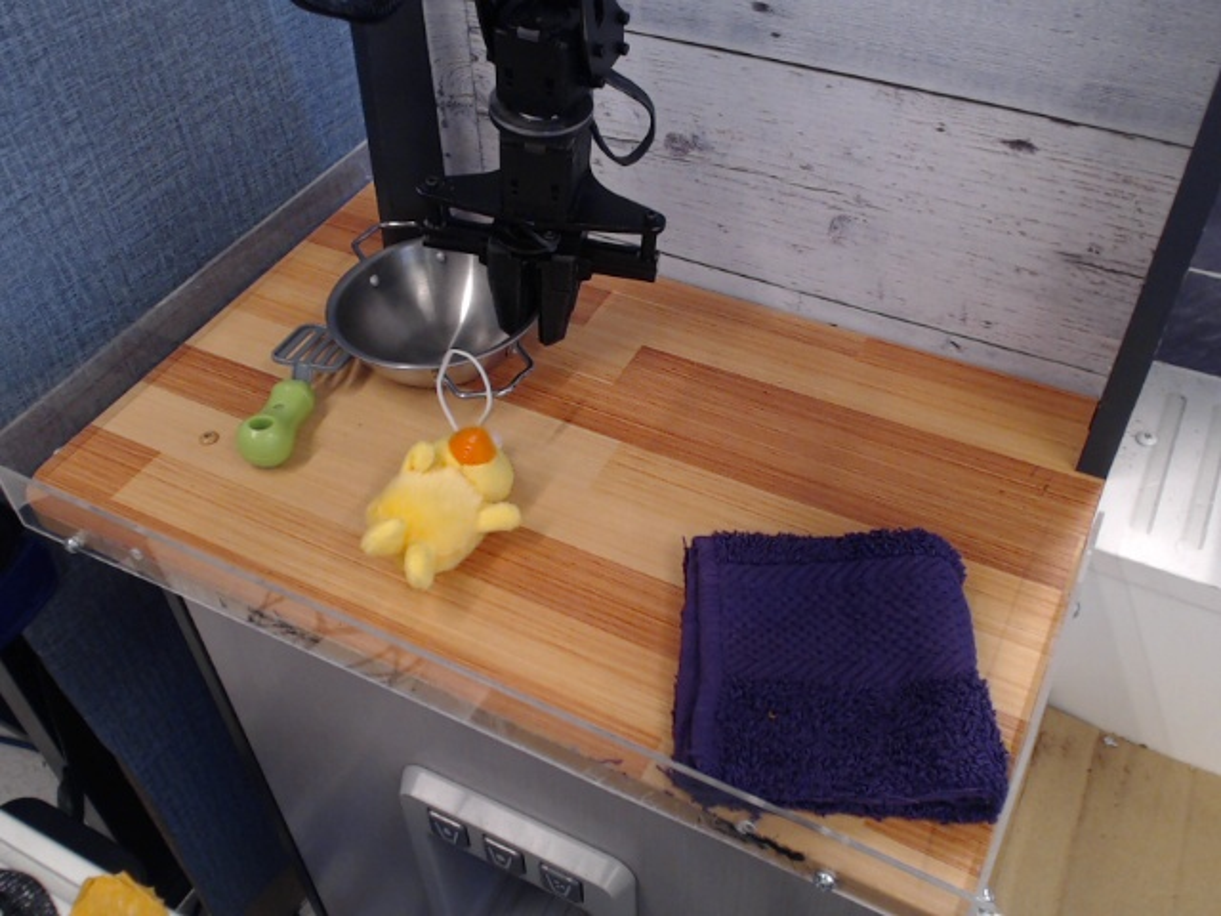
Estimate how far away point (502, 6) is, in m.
0.426
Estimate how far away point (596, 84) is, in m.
0.425
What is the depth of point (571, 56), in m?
0.414
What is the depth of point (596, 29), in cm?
40.6
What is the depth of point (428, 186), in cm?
47.8
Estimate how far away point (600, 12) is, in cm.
41.3
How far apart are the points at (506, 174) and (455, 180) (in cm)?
3.7
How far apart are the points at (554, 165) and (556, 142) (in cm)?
1.6
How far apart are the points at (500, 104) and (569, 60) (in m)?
0.035
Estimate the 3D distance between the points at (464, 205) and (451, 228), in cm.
2.0
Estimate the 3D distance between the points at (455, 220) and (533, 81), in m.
0.088
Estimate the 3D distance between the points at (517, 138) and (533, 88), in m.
0.019
